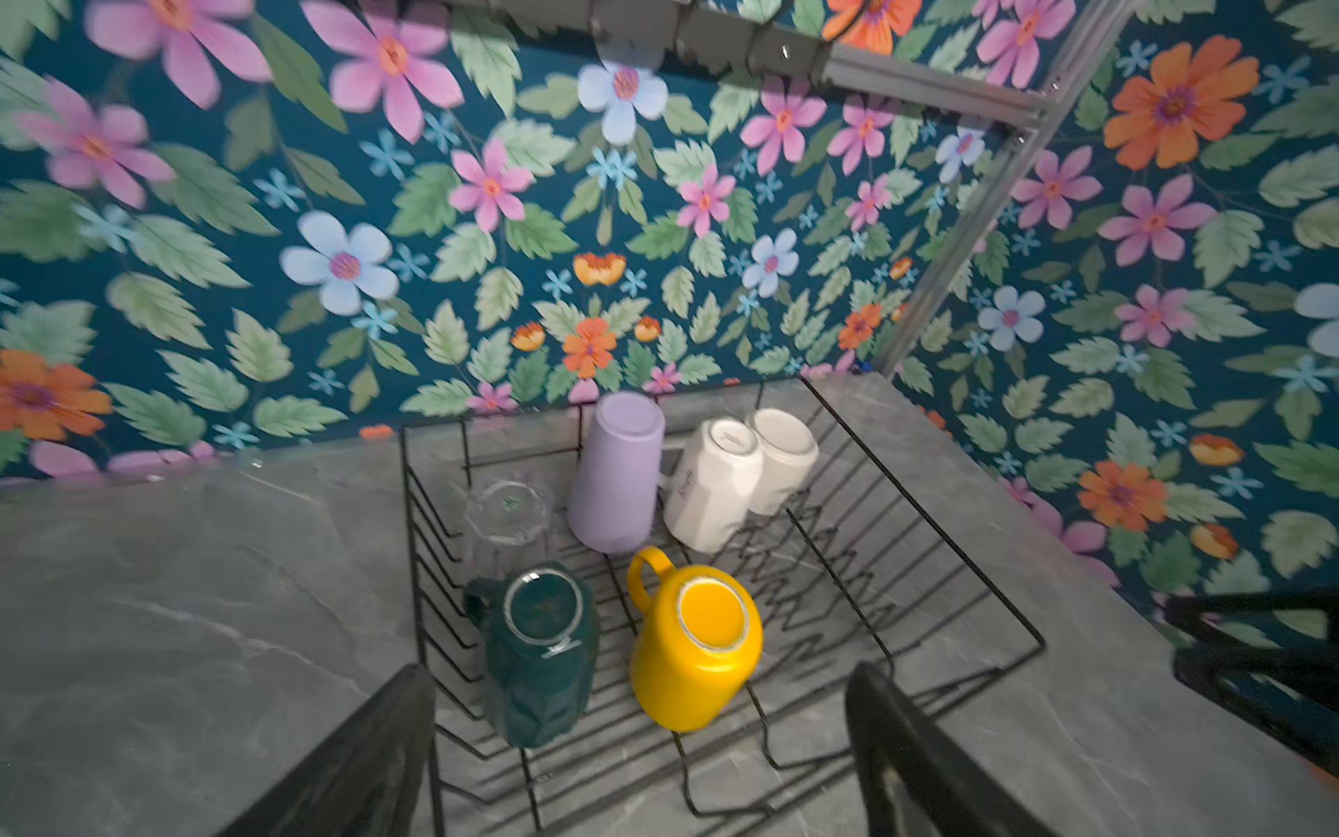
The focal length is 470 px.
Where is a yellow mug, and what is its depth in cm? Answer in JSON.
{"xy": [699, 640], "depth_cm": 30.4}
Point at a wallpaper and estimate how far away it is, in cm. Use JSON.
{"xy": [1127, 367], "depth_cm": 58.7}
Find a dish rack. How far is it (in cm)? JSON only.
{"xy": [853, 570], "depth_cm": 53.6}
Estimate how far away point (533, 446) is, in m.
0.567
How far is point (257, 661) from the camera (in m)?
0.350
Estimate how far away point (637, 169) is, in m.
0.478
